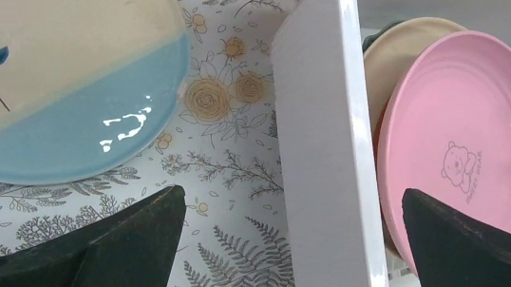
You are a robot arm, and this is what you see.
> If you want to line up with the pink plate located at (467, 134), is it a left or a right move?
right
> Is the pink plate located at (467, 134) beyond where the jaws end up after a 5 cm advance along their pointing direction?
Yes.
